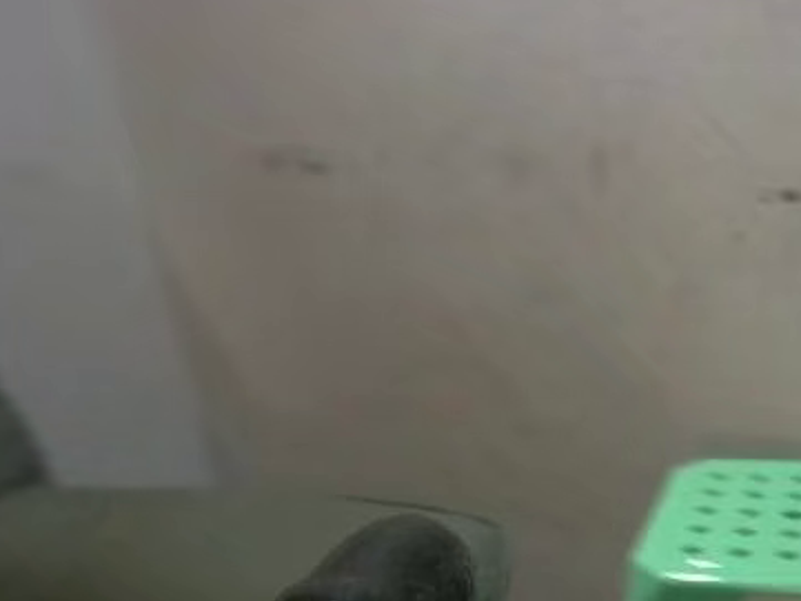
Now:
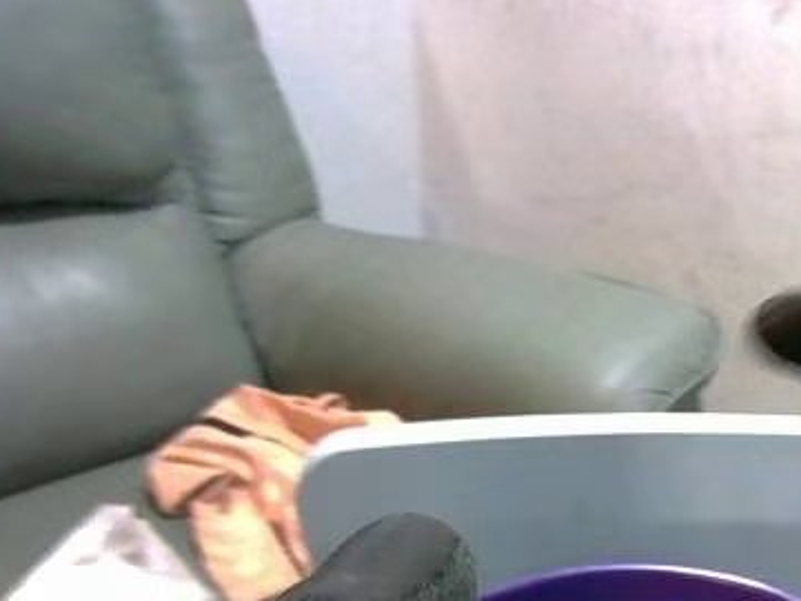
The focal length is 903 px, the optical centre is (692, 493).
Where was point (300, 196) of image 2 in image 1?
[14, 464]
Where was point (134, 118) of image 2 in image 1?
out of view
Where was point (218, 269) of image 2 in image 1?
out of view
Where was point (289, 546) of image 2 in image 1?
out of view
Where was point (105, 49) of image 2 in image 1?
out of view
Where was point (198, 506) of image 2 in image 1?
out of view
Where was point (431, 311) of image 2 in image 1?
[170, 585]
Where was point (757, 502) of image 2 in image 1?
out of view
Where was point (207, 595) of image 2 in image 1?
out of view
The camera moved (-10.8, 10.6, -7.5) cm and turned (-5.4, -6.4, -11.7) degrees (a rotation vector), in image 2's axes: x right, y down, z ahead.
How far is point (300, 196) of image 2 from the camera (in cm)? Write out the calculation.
Same point in image 1: (14, 464)
Lens distortion: small
Corrected for the turn = (14, 464) rotated by (5.4, 6.4, 11.7) degrees = (178, 264)
Shift in x = 178 − 300 = -122 px
Pixels from centre = 178 − 692 = -514 px
Depth = (focal length × move right − pixels from centre × move ahead) ÷ shift = (903 × (-10.8) − (-514) × (-7.5)) ÷ (-122) = (-9752.4 − 3855) ÷ (-122) = -13607.4 ÷ (-122) = 111.5 cm
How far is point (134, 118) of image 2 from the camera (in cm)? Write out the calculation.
Same point in image 1: out of view, so can't triangulate
Depth by eye ≈ 93.0 cm
